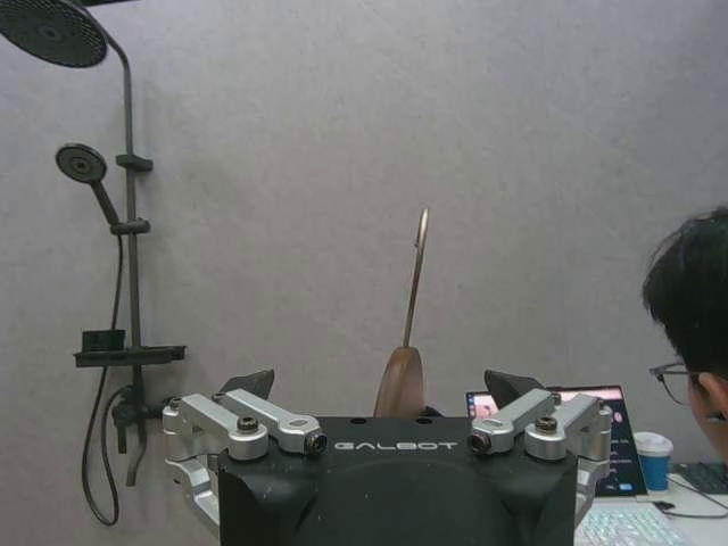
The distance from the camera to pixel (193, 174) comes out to 133 centimeters.
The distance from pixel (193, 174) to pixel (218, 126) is 16 centimeters.
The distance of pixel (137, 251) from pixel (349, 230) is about 63 centimeters.
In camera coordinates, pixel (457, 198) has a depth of 123 centimeters.
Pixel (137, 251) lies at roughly 130 centimeters from the camera.
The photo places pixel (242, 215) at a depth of 131 centimeters.
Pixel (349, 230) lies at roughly 127 centimeters from the camera.
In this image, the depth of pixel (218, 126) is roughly 133 centimeters.
